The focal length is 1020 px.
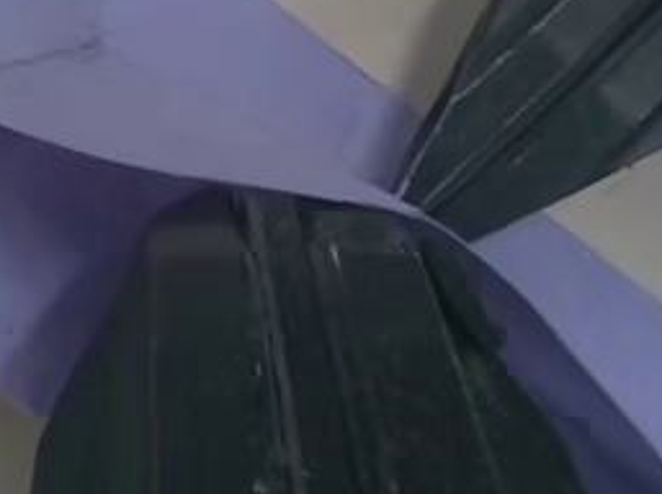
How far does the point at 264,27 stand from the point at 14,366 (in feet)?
0.188

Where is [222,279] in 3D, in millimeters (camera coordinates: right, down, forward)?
(-8, 2, 71)

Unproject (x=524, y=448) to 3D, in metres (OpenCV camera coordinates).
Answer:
(0.012, 0.012, 0.066)

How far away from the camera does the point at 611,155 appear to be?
13.1 cm

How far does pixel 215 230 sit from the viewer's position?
77mm

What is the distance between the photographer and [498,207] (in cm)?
12.6

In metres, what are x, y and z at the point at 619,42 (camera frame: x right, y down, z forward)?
(0.036, -0.026, 0.132)

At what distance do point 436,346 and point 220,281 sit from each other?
15mm

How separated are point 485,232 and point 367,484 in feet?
0.229

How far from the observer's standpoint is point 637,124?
132 millimetres

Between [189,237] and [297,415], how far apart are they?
0.77 inches

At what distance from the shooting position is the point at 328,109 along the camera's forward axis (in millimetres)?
127

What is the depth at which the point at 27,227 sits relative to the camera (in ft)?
0.324

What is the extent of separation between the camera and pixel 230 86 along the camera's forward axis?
12.4 centimetres

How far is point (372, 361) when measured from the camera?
0.066 metres

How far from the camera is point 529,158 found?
0.418 feet
